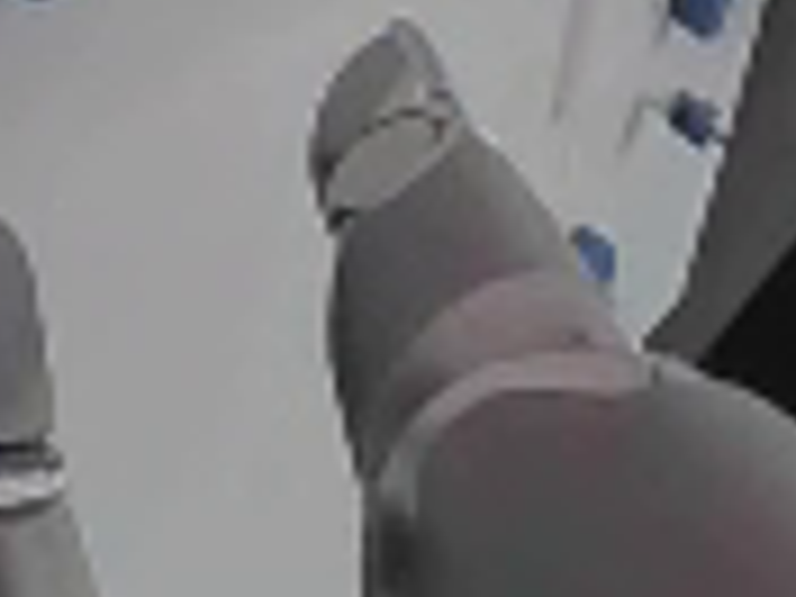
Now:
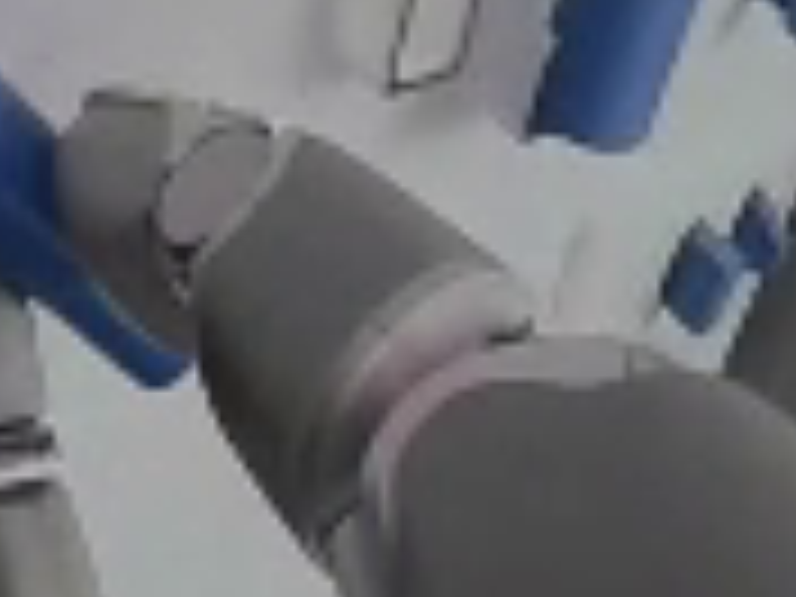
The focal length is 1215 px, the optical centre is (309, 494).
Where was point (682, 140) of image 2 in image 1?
out of view
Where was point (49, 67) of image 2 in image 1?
out of view
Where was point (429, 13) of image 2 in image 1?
out of view
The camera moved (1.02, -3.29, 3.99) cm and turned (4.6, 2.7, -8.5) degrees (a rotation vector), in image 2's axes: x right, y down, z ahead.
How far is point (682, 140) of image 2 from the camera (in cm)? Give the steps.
Match in image 1: out of view, so can't triangulate
Depth by eye ≈ 30.2 cm
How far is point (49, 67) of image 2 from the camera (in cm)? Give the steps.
Match in image 1: out of view, so can't triangulate
Depth by eye ≈ 15.2 cm
